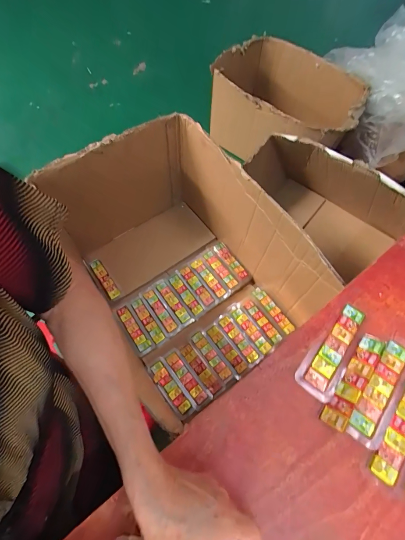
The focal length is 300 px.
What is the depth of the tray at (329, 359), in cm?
37.3
